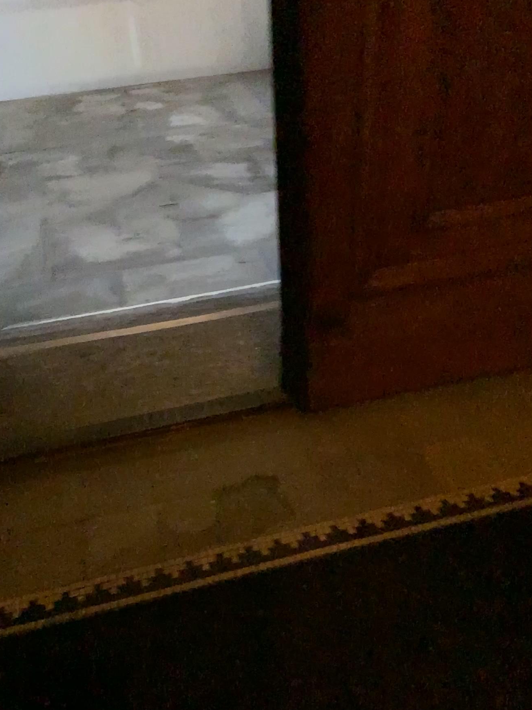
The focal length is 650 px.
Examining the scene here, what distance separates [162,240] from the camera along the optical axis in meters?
4.98

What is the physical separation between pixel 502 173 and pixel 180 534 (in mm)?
1338

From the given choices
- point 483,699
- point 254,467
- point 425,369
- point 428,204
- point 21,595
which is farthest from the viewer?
point 425,369

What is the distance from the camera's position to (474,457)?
1.95 metres

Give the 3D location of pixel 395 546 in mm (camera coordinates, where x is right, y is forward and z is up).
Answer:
(339, 1708, -503)

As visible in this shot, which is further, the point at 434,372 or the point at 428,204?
the point at 434,372

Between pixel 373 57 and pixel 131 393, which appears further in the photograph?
pixel 131 393

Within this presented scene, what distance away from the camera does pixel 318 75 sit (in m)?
1.53

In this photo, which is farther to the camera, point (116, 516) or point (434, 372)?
point (434, 372)

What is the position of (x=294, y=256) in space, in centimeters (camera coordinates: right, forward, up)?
(8, 185, 28)

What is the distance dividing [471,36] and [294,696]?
1.57 metres

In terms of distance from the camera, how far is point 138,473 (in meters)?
1.95

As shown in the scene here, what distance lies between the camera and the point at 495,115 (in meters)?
1.72

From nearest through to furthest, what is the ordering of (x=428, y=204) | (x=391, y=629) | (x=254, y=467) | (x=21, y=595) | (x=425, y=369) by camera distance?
1. (x=391, y=629)
2. (x=21, y=595)
3. (x=428, y=204)
4. (x=254, y=467)
5. (x=425, y=369)

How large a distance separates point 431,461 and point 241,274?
2.67m

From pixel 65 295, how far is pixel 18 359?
1936mm

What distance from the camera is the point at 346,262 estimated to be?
6.03 ft

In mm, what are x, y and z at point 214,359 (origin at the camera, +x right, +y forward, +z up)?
(-188, 2360, -18)

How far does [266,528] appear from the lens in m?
1.77

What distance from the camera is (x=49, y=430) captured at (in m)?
2.08

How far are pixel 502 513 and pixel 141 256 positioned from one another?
3587 millimetres

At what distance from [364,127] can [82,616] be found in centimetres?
139

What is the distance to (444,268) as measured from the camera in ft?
6.35
